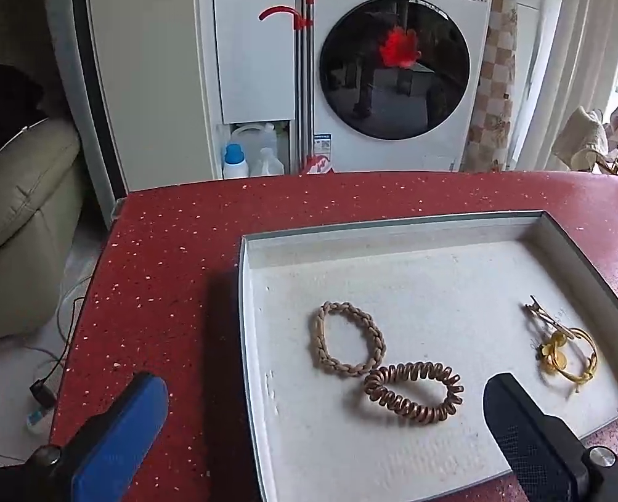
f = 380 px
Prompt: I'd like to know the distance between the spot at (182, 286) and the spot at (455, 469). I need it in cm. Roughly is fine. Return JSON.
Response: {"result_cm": 25}

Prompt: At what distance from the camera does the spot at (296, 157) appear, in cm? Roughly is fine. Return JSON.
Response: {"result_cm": 116}

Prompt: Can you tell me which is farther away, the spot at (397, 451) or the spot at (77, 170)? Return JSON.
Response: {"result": "spot at (77, 170)"}

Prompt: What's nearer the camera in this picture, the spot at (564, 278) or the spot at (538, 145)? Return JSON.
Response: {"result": "spot at (564, 278)"}

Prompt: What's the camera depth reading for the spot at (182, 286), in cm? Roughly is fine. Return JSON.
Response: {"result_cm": 30}

